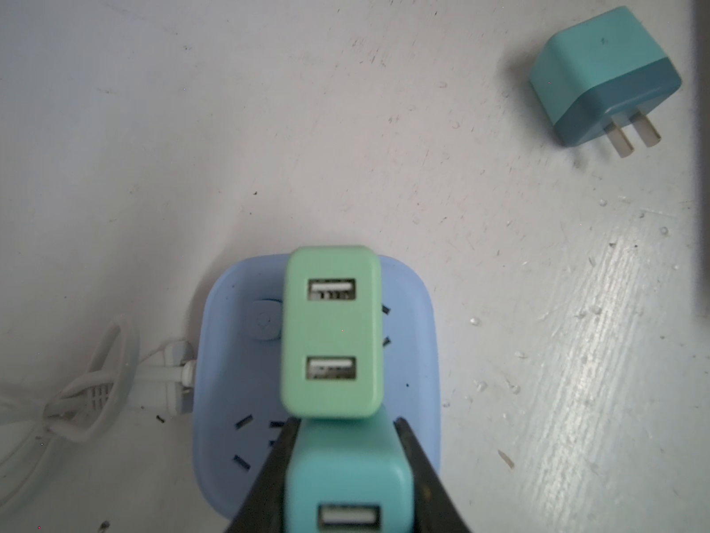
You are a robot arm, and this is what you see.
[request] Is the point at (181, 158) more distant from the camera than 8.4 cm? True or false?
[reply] true
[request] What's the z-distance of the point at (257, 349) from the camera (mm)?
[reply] 123 mm
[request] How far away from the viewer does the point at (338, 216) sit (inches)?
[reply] 6.3 in
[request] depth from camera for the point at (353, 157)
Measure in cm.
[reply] 16.4 cm
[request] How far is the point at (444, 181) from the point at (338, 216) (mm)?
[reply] 58 mm
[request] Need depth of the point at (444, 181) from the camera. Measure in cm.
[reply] 15.7 cm
